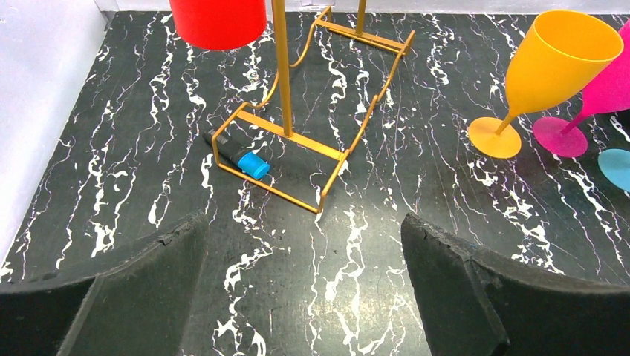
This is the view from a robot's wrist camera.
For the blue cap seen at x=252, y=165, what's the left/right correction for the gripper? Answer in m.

It comes to 0.068 m left.

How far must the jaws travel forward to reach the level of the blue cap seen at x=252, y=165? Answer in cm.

That'd be 19.0 cm.

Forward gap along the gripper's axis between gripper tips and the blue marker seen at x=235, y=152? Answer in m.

Something like 0.208 m.

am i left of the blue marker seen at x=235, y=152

No.

